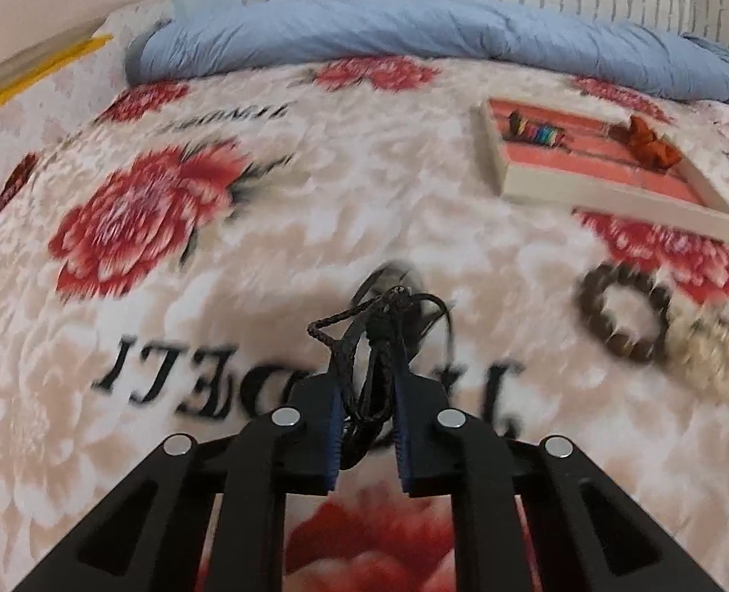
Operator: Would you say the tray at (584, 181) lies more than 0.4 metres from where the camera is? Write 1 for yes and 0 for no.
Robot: 0
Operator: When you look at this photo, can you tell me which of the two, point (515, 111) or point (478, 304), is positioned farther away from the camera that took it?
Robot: point (515, 111)
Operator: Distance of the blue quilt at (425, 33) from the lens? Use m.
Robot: about 0.625 metres
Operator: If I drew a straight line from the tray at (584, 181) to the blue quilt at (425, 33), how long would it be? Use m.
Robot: about 0.615 metres
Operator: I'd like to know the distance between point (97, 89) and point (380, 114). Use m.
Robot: about 0.749 metres
